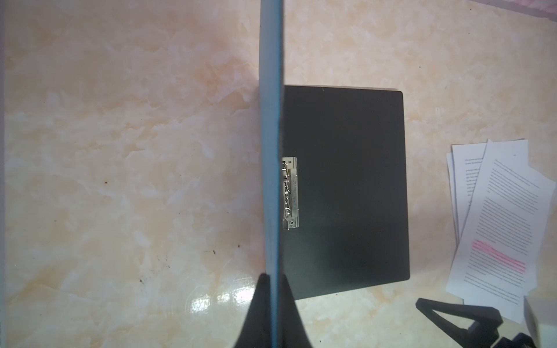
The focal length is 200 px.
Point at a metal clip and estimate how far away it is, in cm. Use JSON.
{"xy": [289, 170], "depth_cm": 29.6}
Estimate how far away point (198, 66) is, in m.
0.27
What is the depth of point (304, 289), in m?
0.30
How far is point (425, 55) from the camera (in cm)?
36.3
